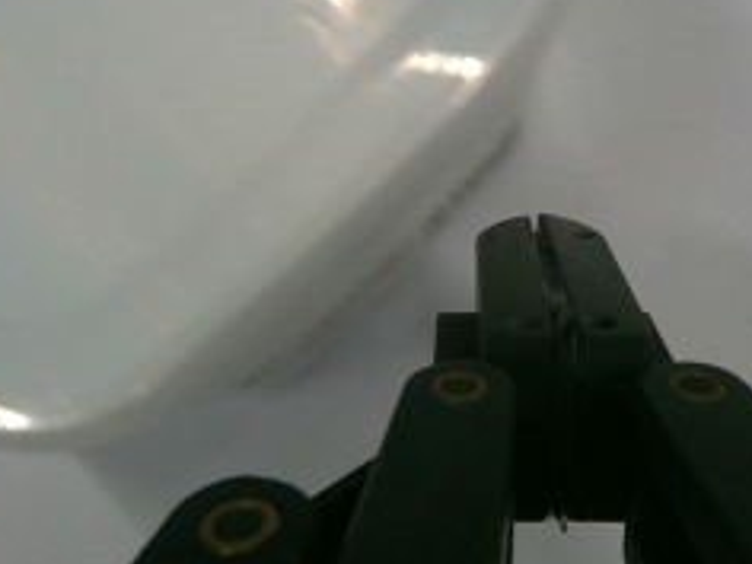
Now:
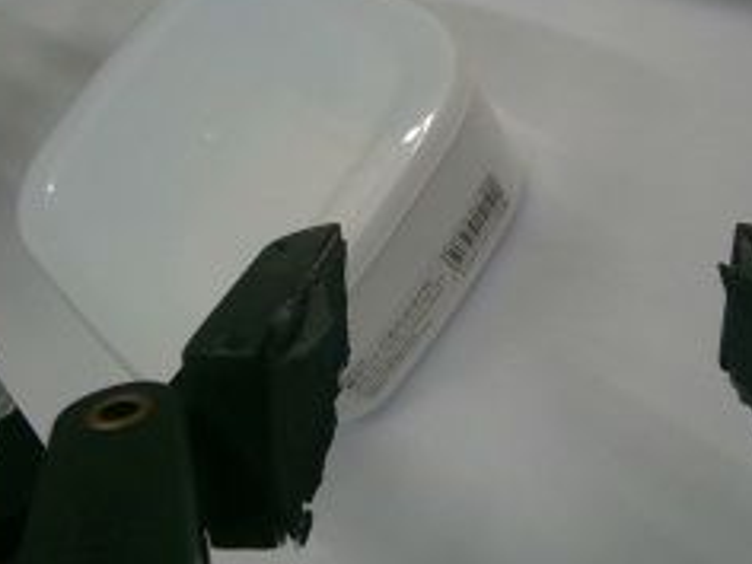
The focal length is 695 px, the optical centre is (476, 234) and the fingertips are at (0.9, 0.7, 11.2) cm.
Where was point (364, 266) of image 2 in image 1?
[346, 249]
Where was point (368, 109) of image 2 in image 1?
out of view
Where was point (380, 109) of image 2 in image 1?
out of view
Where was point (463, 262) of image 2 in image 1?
[441, 225]
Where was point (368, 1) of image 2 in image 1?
out of view
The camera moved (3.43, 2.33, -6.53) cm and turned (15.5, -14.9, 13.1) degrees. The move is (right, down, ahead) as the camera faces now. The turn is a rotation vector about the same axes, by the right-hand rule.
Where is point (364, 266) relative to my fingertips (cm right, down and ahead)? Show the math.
In image 1: (346, 249)
Lens distortion: small
Without the rotation = (346, 249) rotated by (-15.5, 14.9, -13.1) degrees = (555, 450)
Parallax in x = 555 − 364 = 191 px
Pixels from centre = 555 − 476 = 79 px
Depth = (focal length × move right − pixels from centre × move ahead) / parallax = (695 × 3.43 − 79 × (-6.53)) / 191 = (2383.85 − (-515.87)) / 191 = 2899.72 / 191 = 15.2 cm
Right of the camera = (x − centre x) × depth / focal length = (364 − 476) × 15.2 / 695 = -2.4 cm
Down from the camera = (y − centre y) × depth / focal length = (266 − 234) × 15.2 / 695 = 0.7 cm
From the fingertips = (right, down, depth) − fingertips = (-2.4, 0.7, 15.2) − (0.9, 0.7, 11.2) = (-3.3, 0.0, 4.0) cm
Would closing now pinch that exact spot? no
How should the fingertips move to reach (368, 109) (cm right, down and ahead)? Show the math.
In image 1: out of view, so can't triangulate
Estimated depth ≈ 16.3 cm
Right of the camera = (x − centre x) × depth / focal length = (368 − 476) × 16.3 / 695 = -2.5 cm
Down from the camera = (y − centre y) × depth / focal length = (109 − 234) × 16.3 / 695 = -2.9 cm
From the fingertips = (right, down, depth) − fingertips = (-2.5, -2.9, 16.3) − (0.9, 0.7, 11.2) = (-3.4, -3.6, 5.1) cm
Would closing now pinch that exact spot? no
